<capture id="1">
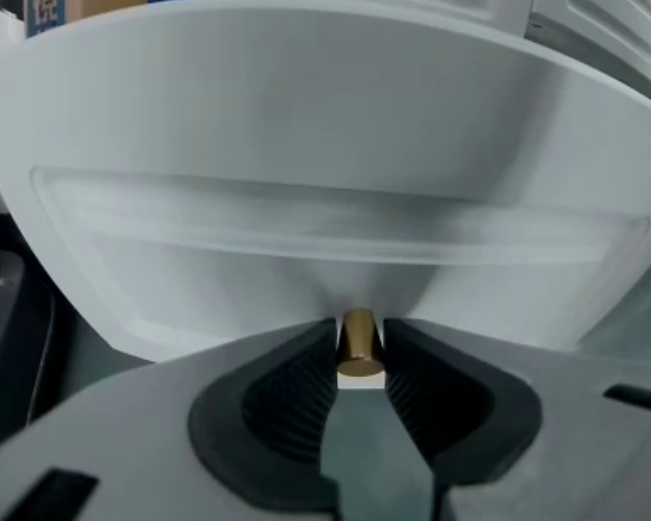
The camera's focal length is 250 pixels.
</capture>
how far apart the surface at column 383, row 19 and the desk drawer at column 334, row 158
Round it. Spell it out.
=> two inches
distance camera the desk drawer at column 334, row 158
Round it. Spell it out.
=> three inches
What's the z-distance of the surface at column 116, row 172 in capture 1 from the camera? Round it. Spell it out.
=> four inches
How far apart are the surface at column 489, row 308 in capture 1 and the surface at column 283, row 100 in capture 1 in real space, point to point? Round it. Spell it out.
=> six inches
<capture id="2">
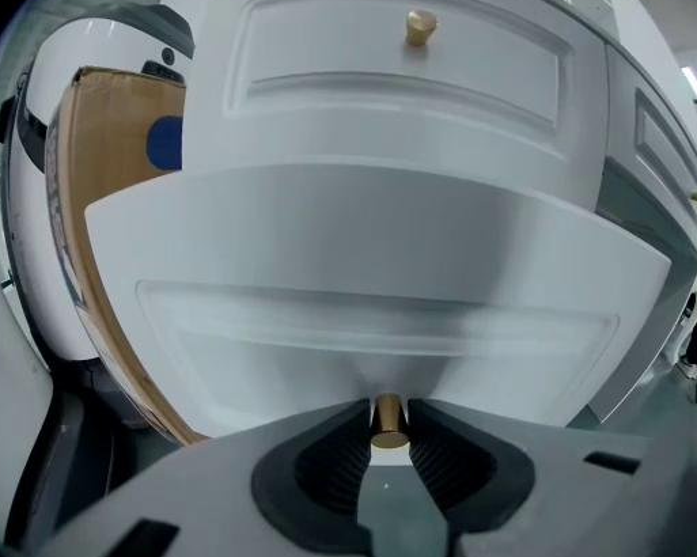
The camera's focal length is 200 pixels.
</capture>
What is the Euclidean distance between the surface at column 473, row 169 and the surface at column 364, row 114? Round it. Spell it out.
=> three inches
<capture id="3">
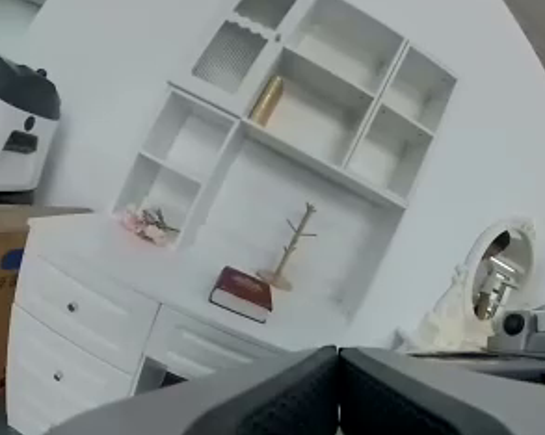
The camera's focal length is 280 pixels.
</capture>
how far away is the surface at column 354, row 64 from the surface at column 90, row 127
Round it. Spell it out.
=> forty-eight inches
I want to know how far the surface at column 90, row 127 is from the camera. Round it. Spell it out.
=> forty-six inches
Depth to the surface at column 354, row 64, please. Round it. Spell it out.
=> forty-six inches
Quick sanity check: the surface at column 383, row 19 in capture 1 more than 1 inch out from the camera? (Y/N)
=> Y
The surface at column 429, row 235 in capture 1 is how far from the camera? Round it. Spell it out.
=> four inches
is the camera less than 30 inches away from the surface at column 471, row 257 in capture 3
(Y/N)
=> N
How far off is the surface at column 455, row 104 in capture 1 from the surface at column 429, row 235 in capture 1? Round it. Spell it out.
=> two inches
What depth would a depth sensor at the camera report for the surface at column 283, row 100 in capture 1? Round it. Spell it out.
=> three inches
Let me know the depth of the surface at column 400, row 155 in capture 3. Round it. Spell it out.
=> forty-six inches
